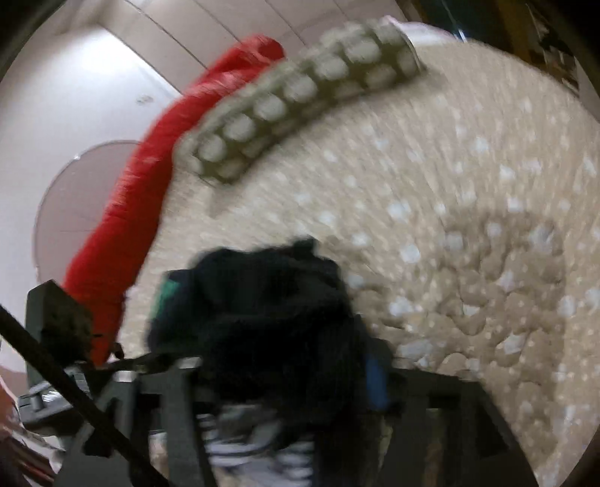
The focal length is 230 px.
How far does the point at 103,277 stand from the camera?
0.376 meters

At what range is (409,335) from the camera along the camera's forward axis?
0.097m

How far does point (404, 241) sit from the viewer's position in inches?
4.90

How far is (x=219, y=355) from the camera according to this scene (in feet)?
0.269

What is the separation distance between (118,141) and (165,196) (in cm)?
137.8

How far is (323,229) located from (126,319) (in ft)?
1.339

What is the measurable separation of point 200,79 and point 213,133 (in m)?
0.819

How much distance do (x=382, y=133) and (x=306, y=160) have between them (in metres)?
0.088

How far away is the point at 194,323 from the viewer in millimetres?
100

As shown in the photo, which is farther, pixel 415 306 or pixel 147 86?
pixel 147 86

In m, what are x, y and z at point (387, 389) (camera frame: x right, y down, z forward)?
(0.031, 0.045, 0.065)

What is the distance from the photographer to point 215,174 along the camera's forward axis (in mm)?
300

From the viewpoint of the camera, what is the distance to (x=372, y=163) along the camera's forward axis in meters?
0.175

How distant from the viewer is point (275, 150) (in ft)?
0.978

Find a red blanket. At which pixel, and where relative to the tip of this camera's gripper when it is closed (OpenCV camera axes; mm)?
[150, 187], offset (-339, -198, 312)

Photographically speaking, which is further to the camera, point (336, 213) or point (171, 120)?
point (171, 120)

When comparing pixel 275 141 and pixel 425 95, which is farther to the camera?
pixel 275 141

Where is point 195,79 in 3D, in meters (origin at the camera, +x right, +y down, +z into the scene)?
(-0.925, -1.640, 1.492)
